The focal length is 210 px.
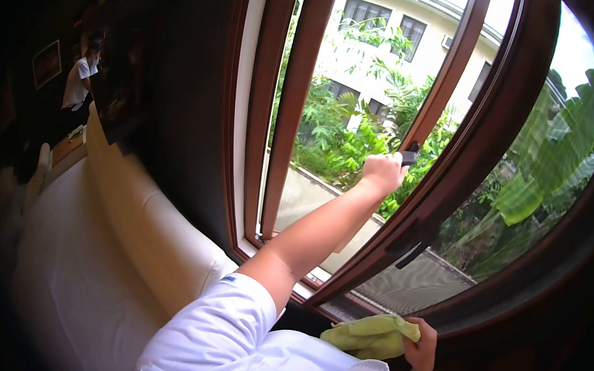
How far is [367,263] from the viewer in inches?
13.40

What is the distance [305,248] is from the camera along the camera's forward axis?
0.284m

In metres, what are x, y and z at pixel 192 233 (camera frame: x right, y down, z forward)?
(-0.271, 0.126, 0.478)

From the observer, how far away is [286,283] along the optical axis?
261 mm

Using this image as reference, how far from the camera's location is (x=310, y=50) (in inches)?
12.62

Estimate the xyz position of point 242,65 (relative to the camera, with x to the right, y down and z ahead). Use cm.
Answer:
(-10.2, -21.9, 32.3)

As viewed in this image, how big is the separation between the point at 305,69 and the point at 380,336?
1.844ft

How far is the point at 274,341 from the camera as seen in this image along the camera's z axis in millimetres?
217

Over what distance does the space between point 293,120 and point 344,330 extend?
1.782 feet

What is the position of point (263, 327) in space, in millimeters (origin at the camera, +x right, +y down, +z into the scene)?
(-42, 168, 201)

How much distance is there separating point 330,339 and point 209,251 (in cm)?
40.3

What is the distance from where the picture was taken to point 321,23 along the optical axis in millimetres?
281

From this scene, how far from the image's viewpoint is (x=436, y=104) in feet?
1.150

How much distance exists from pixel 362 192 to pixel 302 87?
9.21 inches

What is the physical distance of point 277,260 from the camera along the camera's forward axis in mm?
269

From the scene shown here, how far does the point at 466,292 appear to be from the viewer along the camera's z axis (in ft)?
1.177

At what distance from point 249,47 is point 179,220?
451 mm
